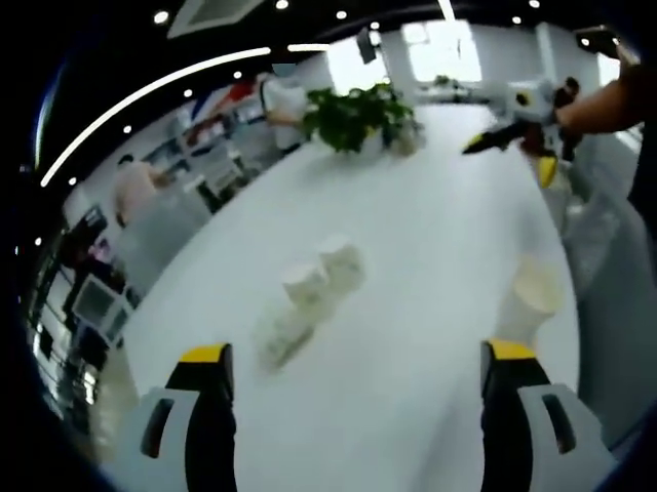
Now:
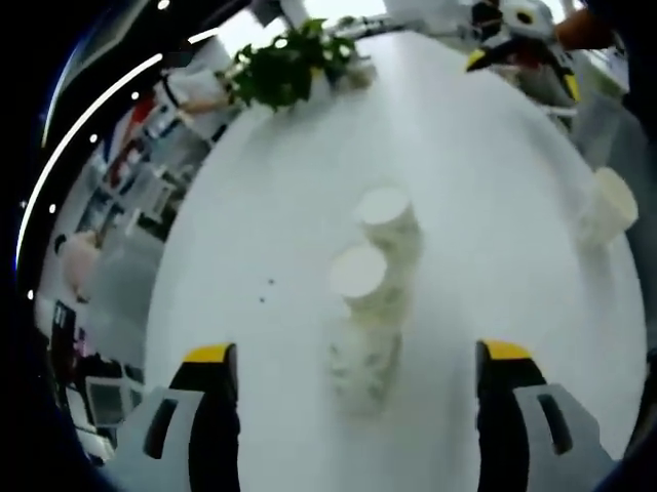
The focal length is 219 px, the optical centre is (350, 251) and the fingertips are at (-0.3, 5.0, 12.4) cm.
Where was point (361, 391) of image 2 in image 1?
[264, 342]
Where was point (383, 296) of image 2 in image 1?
[305, 296]
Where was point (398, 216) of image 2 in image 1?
[338, 252]
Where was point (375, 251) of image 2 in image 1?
[322, 270]
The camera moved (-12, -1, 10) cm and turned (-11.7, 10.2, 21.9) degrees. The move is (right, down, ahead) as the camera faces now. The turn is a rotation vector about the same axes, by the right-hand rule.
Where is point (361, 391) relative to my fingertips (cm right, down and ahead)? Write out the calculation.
Same point in image 1: (264, 342)
Lens distortion: too large to triangulate
Depth: about 16.0 cm
Right of the camera: about 1.0 cm
Down from the camera: about 11.9 cm
From the fingertips = (right, down, depth) - fingertips = (1.0, 11.9, 16.0) - (-0.3, 5.0, 12.4) = (1.3, 6.9, 3.6) cm
If I closed now, would that point be between the fingertips? no
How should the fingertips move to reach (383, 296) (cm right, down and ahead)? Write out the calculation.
Same point in image 1: (305, 296)
Lens distortion: small
Without the rotation = (305, 296) rotated by (11.7, -10.2, -21.9) degrees = (278, 274)
Parallax in x = 278 - 383 = -105 px
Pixels from centre = 278 - 350 = -72 px
Depth = (focal length * move right - pixels from centre * move ahead) / parallax = (219 * (-12) - (-72) * 10) / (-105) = (-2628 - (-720)) / (-105) = -1908 / (-105) = 18.2 cm
Right of the camera = (x - centre x) * depth / focal length = (383 - 350) * 18.2 / 219 = 2.7 cm
Down from the camera = (y - centre y) * depth / focal length = (296 - 251) * 18.2 / 219 = 3.7 cm
From the fingertips = (right, down, depth) - fingertips = (2.7, 3.7, 18.2) - (-0.3, 5.0, 12.4) = (3.0, -1.3, 5.8) cm
If I closed now, would that point be between the fingertips? no
